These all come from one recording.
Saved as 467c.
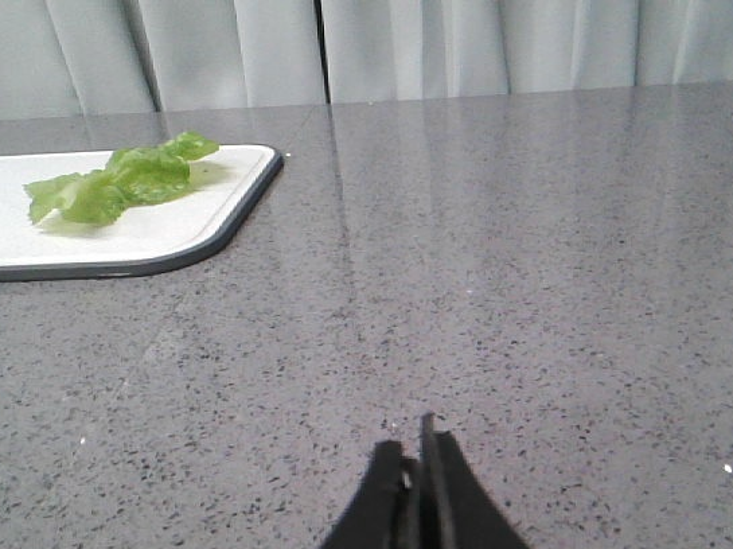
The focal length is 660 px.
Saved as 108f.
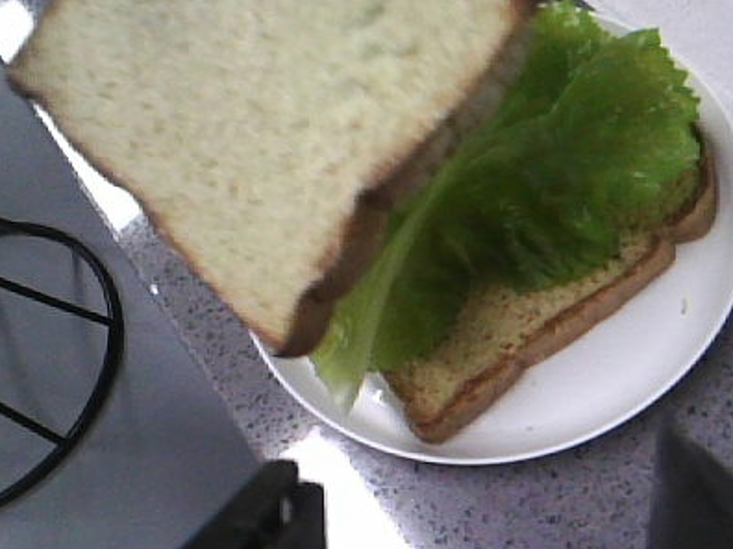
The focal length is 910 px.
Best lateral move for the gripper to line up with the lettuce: right.
